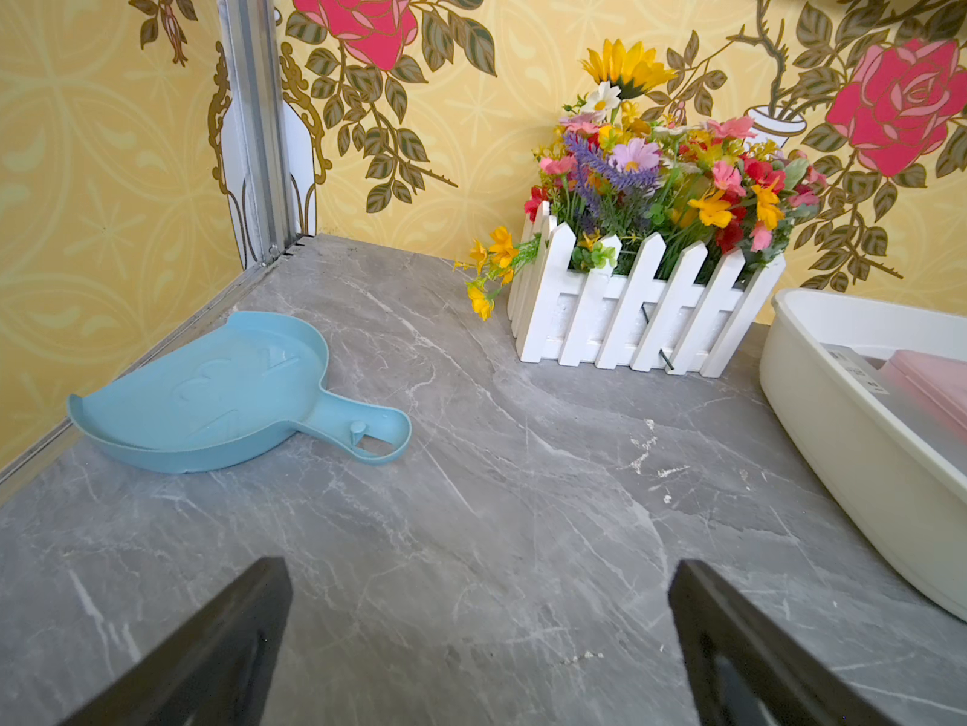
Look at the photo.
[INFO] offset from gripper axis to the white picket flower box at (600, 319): 4.3 inches to the right, 1.8 inches down.
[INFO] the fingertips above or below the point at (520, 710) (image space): Above.
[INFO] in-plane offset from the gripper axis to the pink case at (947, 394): 14.6 inches to the right, 3.3 inches down.
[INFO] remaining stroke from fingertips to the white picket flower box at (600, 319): 10.3 inches.
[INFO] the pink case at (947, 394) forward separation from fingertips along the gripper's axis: 8.1 inches.
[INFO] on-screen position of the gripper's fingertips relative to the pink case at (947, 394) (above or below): Below.
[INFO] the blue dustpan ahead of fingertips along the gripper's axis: 6.1 inches.
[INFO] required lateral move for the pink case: Right.
